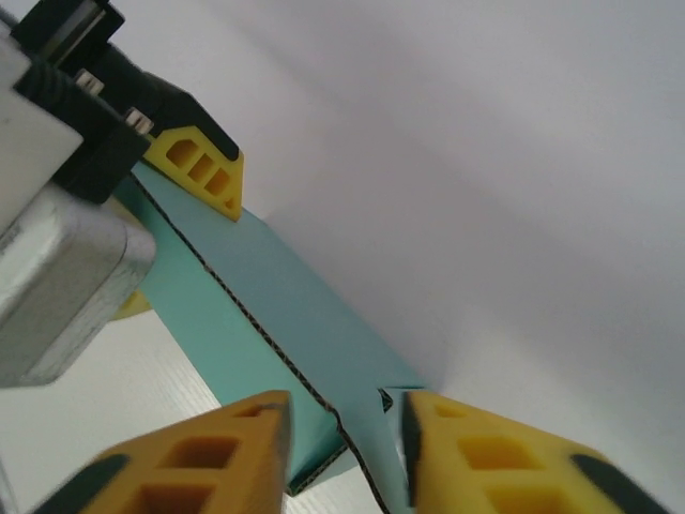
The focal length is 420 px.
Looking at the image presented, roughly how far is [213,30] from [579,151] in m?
0.297

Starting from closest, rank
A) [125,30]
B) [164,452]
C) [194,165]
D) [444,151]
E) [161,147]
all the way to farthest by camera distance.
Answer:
[164,452] < [161,147] < [194,165] < [444,151] < [125,30]

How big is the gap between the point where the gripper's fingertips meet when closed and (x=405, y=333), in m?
0.138

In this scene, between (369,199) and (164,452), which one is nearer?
(164,452)

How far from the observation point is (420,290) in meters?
0.232

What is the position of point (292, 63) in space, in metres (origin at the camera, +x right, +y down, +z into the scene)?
(-0.039, -0.143, 0.309)

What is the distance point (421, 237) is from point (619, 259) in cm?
10.0

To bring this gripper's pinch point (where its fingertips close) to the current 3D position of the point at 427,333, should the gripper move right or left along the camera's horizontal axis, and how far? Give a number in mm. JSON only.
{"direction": "right", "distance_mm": 43}

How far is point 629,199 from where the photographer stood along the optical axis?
0.212 metres

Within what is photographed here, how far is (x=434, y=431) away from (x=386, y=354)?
0.139 metres

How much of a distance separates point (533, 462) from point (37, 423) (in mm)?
338

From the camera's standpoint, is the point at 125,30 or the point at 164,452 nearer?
the point at 164,452

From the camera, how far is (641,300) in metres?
0.198

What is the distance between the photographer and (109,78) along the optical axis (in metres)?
0.133

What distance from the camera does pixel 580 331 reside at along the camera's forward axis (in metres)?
0.202

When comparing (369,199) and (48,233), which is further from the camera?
(369,199)

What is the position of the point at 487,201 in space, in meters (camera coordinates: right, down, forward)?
(0.080, -0.031, 0.234)

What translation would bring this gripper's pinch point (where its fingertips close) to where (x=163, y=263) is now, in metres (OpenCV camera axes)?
(-0.061, -0.033, 0.044)

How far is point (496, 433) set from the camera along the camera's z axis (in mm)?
71

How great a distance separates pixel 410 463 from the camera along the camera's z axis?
0.272 feet

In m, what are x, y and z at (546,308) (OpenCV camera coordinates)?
(0.101, 0.026, 0.209)

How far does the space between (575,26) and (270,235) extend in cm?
22.2

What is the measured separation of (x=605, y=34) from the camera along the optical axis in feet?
0.790

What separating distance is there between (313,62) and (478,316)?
0.213m

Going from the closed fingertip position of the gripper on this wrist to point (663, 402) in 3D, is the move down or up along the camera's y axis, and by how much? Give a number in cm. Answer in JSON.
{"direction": "down", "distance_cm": 2.9}

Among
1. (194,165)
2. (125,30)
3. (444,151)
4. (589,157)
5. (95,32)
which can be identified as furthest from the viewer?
(125,30)

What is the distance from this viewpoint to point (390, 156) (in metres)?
0.261
